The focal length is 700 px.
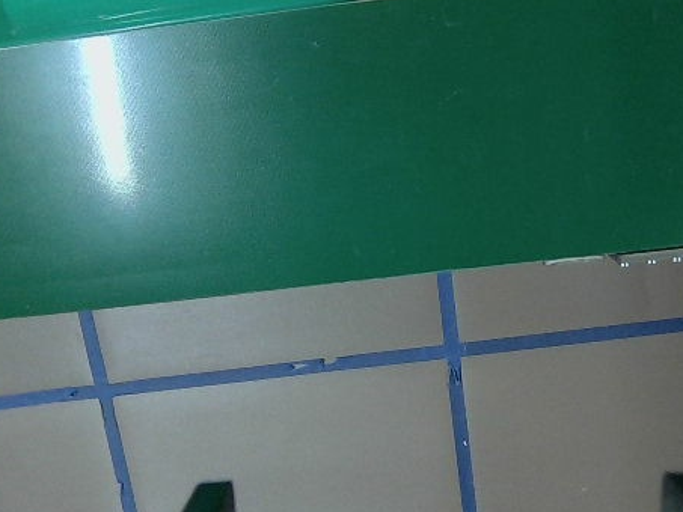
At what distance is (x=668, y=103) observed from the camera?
1.173 feet

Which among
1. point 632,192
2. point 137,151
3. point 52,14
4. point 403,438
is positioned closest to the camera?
point 632,192

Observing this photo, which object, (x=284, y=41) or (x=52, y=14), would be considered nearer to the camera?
(x=284, y=41)

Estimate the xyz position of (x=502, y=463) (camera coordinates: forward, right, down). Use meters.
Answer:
(0.491, 0.114, 0.146)

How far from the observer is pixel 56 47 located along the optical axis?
0.384 m

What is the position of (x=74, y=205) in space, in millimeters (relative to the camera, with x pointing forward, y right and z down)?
(403, -148, -28)

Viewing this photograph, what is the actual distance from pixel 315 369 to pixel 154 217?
16.0 cm

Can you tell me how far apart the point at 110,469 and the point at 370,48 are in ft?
1.168

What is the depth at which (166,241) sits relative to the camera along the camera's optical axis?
40.2cm

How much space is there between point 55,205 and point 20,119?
0.050m

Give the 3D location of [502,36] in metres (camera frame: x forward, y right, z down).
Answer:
(0.359, 0.084, -0.115)

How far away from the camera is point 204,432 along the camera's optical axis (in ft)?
1.671

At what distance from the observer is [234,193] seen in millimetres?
392

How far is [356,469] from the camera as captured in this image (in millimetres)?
504

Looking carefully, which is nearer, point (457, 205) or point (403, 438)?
point (457, 205)

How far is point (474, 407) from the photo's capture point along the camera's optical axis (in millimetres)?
483

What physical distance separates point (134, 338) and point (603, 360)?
0.322 m

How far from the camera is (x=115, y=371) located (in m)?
0.505

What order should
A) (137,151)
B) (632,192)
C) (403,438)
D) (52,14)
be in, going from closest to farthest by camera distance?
(632,192) < (137,151) < (52,14) < (403,438)

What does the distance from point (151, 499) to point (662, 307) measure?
0.386 m

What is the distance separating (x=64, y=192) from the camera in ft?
1.317

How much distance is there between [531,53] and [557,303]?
0.580 feet

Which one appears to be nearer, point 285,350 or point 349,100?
point 349,100
